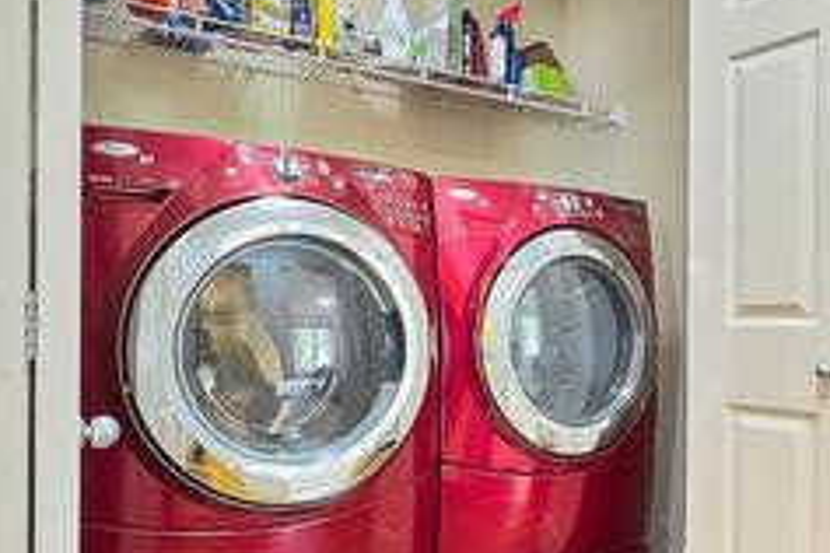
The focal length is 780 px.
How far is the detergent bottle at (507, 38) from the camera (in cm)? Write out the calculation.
Opposite edges: (506, 4), (507, 85)
Actual span ≈ 23.1 cm
Apparent span = √((507 - 506)² + (85 - 4)²) = 81 px
Distance from the camera = focal length · actual span / apparent span = 780 · 23.1 / 81 = 222.4 cm
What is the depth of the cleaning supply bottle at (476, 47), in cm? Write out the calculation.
Opposite edges: (469, 9), (473, 75)
Actual span ≈ 18.5 cm
Apparent span = √((473 - 469)² + (75 - 9)²) = 66 px
Distance from the camera = focal length · actual span / apparent span = 780 · 18.5 / 66 = 218.6 cm
